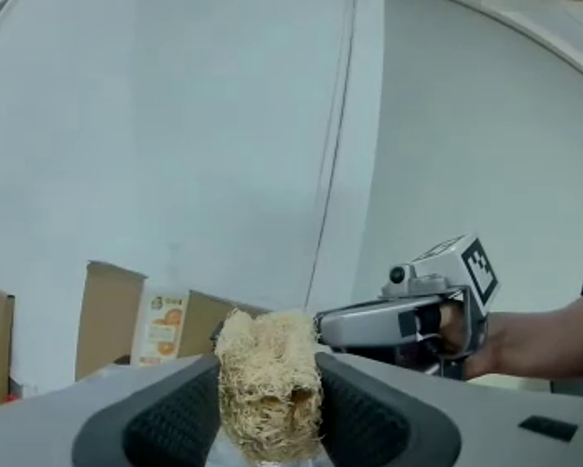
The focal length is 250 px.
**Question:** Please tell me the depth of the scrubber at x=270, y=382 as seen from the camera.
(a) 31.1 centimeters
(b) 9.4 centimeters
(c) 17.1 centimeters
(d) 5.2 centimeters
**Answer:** (b)

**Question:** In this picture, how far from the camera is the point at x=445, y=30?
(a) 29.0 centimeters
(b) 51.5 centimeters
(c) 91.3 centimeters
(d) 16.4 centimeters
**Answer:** (c)

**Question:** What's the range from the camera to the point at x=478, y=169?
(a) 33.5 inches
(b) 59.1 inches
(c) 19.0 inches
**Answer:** (a)

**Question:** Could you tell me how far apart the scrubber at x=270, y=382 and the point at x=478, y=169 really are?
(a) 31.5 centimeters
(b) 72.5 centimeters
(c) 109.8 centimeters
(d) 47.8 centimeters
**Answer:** (c)

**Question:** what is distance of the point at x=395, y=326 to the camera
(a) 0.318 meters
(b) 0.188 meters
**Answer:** (b)

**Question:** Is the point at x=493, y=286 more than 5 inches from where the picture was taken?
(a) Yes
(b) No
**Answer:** (a)

